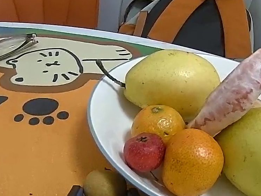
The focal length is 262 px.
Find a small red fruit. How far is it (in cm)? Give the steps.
Position in the image: (143, 152)
Endpoints: (136, 135), (153, 170)
Size in the image = sqrt((153 - 136)^2 + (170 - 135)^2) = 39 px
True size: about 2.4 cm
Depth = focal length * true size / size in the image = 262 * 2.4 / 39 = 16.1 cm
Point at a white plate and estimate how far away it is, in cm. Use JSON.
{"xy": [101, 116], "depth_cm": 19.0}
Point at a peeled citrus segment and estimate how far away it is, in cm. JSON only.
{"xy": [235, 91], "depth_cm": 14.0}
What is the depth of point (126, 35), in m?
0.423
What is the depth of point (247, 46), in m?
0.517
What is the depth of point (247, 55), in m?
0.518
